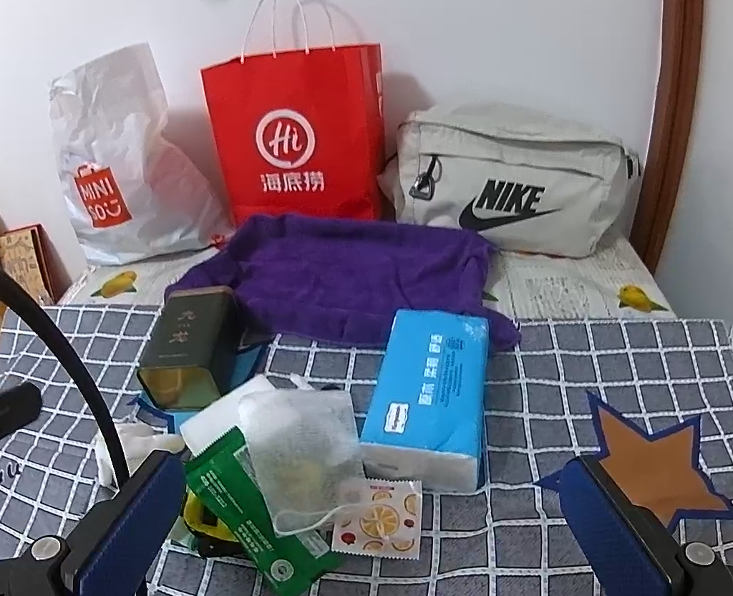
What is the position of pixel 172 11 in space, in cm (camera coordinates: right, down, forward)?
(-31.7, -47.6, 56.1)

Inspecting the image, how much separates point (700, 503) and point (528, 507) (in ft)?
0.536

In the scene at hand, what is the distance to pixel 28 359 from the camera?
0.463 m

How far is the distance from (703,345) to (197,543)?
54.7 centimetres

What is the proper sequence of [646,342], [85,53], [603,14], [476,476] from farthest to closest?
[85,53]
[603,14]
[646,342]
[476,476]

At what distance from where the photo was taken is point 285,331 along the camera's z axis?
474mm

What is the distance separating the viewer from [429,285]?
53.2cm

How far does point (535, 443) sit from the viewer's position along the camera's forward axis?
349mm

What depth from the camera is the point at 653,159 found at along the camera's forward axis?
2.095 feet

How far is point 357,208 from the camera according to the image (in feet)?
2.017

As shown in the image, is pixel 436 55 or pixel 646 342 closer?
pixel 646 342

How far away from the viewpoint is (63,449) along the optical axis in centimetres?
35.4

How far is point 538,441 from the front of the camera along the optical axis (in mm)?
350

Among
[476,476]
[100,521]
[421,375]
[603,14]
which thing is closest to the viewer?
[100,521]

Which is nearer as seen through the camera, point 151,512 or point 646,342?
point 151,512

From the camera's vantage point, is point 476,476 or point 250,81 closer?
point 476,476

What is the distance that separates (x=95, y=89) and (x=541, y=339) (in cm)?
62.3

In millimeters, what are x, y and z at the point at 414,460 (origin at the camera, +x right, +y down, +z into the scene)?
(35, 117, 303)

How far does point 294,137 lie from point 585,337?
0.441 meters

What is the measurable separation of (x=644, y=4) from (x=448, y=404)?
2.334 feet

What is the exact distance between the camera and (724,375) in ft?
1.206

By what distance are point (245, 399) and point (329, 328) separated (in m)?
0.165

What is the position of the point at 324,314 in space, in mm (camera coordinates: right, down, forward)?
(-43, 16, 451)
